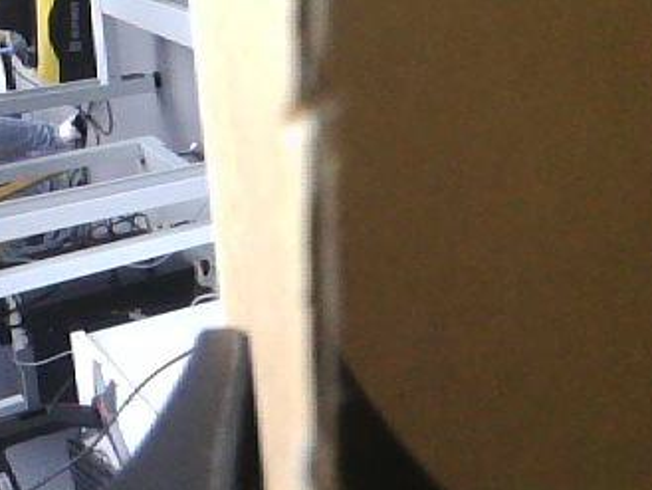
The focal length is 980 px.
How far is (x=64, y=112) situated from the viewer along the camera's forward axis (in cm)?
367.4

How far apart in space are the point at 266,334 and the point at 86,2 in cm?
322.6

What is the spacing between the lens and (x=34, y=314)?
2.306 meters

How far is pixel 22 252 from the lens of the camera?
2.504 metres

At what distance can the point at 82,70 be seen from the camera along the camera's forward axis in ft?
10.767

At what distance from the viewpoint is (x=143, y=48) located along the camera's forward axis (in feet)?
10.058

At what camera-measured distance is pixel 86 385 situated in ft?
6.428

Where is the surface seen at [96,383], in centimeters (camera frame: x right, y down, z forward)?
(-44.5, 26.7, 191.2)

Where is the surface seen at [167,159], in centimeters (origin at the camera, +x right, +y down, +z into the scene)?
(-46.0, -24.6, 281.1)

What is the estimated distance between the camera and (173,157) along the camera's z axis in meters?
2.851

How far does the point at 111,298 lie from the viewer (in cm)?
240.1

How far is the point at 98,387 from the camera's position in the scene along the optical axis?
6.238ft

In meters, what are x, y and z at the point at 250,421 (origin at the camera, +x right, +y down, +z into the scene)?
(-0.008, 0.018, 0.100)
